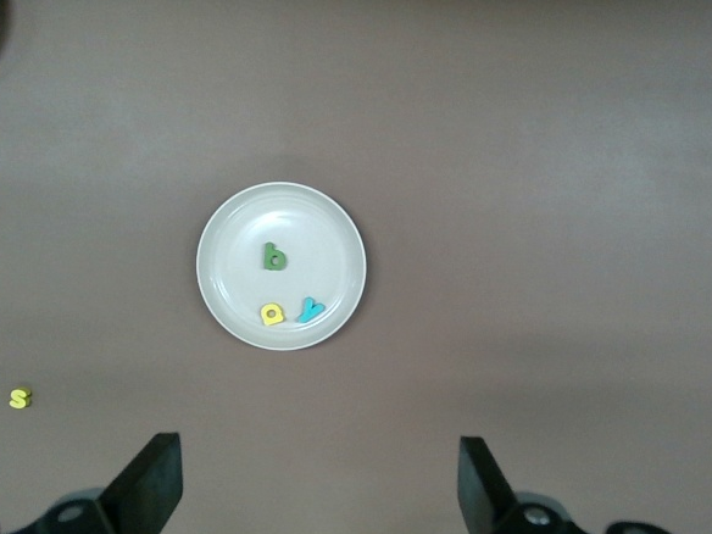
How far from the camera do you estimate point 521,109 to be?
0.56 meters

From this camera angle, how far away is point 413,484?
609mm

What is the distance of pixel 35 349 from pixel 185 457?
0.766ft

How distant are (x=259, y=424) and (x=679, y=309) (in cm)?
55.2

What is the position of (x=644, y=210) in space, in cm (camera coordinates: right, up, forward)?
(35.4, 6.9, 57.6)

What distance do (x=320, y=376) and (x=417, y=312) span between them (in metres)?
0.15

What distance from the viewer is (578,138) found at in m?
0.57

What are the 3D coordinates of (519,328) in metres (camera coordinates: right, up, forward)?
(0.205, -0.077, 0.589)

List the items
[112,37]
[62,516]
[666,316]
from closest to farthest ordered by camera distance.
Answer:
[62,516], [112,37], [666,316]

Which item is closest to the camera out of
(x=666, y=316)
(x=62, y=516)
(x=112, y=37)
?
(x=62, y=516)

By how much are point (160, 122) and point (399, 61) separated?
0.957 feet

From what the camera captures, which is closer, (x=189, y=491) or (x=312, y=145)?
(x=312, y=145)

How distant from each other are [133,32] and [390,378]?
0.52m

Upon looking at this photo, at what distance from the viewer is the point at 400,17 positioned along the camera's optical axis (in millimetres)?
551

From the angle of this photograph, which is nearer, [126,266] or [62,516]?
[62,516]

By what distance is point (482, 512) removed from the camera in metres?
0.12

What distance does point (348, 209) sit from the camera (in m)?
0.57

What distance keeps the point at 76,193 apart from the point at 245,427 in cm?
35.6

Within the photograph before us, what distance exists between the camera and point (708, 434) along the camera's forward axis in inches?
23.78

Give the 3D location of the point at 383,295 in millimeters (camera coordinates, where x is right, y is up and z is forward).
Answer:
(34, -36, 583)

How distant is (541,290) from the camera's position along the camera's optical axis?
58.4 centimetres

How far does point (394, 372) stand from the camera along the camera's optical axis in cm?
59.3

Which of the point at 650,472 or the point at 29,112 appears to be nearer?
the point at 29,112
